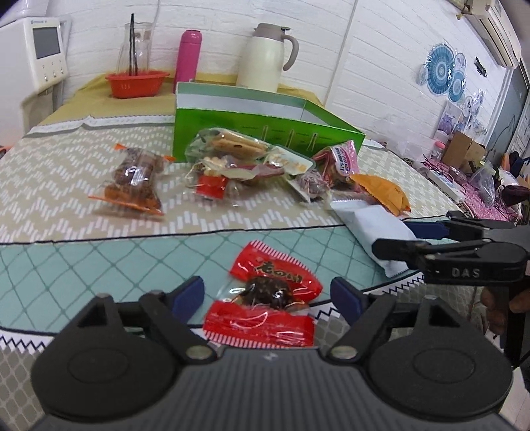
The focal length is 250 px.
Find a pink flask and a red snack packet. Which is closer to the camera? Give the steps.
Pink flask: at (192, 38), depth ≈ 51.9 cm
Red snack packet: at (256, 259), depth ≈ 18.0 cm
Comparison: 18.0 < 51.9
Answer: red snack packet
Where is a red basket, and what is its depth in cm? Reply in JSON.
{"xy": [146, 84], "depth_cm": 49.1}
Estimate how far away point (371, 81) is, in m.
0.885
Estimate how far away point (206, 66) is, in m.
0.661
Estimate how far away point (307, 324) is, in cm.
15.0
